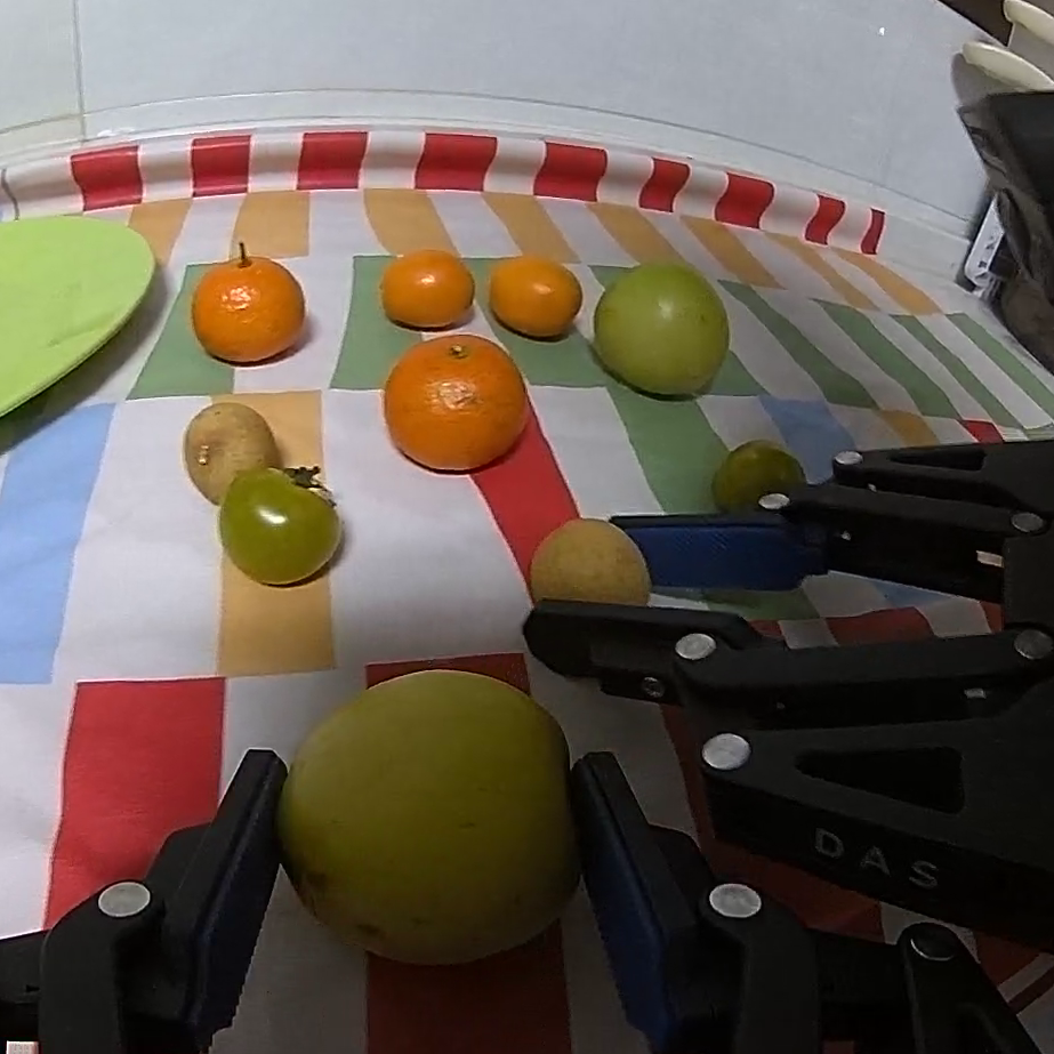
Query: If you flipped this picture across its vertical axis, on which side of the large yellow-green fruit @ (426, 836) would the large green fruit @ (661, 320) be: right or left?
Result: left
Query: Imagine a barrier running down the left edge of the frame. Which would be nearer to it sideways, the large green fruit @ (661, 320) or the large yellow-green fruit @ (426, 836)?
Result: the large yellow-green fruit
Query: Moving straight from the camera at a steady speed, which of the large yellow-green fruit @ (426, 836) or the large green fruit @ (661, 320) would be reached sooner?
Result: the large yellow-green fruit
